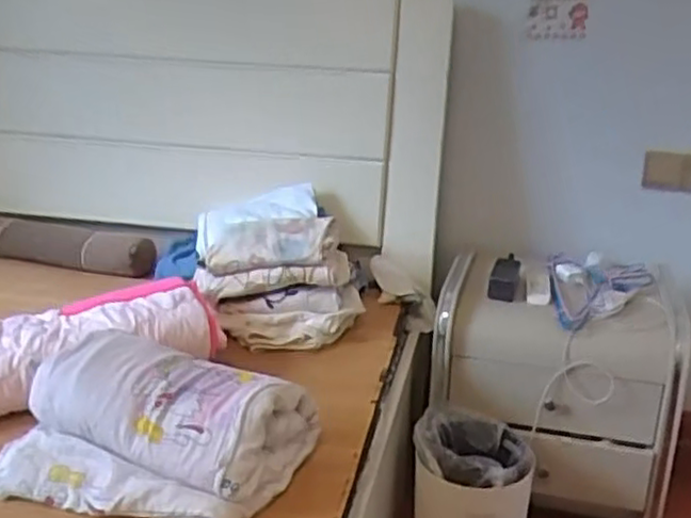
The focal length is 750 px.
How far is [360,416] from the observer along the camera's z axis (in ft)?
3.895

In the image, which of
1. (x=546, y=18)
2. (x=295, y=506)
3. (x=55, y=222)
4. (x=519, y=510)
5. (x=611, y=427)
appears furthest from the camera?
(x=55, y=222)

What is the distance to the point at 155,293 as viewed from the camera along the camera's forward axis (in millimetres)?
1327

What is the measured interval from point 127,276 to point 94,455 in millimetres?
799

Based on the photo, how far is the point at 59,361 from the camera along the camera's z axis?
1.023 meters

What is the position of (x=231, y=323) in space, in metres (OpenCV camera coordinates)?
(-0.213, 0.121, 1.433)

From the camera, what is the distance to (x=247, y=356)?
141.5 cm

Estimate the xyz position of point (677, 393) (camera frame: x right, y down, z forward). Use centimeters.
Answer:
(62.2, 25.3, 138.8)

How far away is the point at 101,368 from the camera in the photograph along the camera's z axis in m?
1.029

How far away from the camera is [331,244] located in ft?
4.825

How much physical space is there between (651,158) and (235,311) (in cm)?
101.4

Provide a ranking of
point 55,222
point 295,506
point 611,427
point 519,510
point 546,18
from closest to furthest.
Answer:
1. point 295,506
2. point 519,510
3. point 611,427
4. point 546,18
5. point 55,222

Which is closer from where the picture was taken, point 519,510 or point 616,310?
point 519,510

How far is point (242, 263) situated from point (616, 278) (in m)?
0.793

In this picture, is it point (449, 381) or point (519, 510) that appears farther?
point (449, 381)

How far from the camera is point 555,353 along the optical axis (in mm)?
1511

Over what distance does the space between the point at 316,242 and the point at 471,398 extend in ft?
1.406

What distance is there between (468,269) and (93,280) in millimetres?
838

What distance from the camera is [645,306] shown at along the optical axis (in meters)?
1.502

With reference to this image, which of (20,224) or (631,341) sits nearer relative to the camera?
(631,341)

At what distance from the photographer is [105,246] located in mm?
1756

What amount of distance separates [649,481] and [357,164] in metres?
0.968

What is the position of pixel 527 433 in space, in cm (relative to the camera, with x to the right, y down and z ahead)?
(35.6, 34.1, 146.6)
